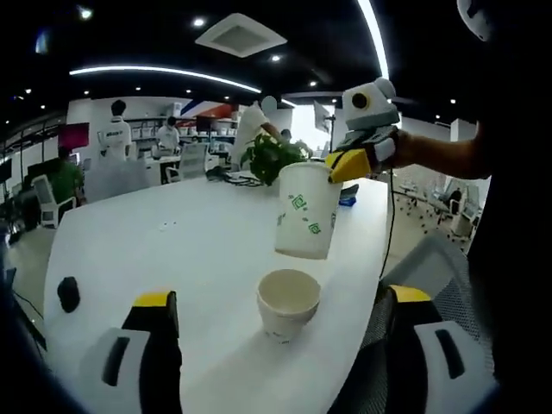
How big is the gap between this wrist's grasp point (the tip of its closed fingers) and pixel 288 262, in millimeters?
301

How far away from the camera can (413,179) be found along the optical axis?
168.06 inches

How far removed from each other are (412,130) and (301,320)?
616.0 centimetres

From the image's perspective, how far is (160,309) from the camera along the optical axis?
6.7 centimetres

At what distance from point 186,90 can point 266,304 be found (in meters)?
6.206

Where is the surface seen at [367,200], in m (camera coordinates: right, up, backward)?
(0.511, 0.033, -0.975)

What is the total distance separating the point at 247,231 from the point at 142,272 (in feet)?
1.059

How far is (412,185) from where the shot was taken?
4154 millimetres

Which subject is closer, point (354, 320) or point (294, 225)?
point (294, 225)

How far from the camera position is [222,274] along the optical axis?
13.81 inches

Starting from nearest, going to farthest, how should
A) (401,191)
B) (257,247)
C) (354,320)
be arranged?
(354,320) < (257,247) < (401,191)

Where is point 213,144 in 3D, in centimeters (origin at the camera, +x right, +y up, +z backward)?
(-200.1, 186.2, -504.2)

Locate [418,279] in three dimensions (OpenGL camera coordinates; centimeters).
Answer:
(27.1, -14.2, -25.9)

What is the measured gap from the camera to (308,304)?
7.11 inches

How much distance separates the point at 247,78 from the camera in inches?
162.78

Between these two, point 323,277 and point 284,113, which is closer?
point 323,277

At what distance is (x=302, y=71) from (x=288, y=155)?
4.175 m

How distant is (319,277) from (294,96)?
20.103 ft

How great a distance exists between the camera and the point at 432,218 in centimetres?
308.6

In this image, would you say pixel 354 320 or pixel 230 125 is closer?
pixel 354 320

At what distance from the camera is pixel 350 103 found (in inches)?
8.44

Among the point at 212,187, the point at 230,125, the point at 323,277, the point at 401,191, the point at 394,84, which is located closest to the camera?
the point at 323,277

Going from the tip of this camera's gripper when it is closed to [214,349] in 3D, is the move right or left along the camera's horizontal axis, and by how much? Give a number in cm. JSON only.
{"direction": "left", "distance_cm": 9.0}

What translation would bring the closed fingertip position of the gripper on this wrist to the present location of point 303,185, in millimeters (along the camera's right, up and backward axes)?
(24, 70, -44)

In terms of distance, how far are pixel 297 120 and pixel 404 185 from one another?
4.052 m

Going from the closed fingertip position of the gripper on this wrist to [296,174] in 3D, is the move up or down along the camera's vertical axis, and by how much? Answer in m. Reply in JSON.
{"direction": "up", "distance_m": 0.080}

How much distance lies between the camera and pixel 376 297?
0.325 metres
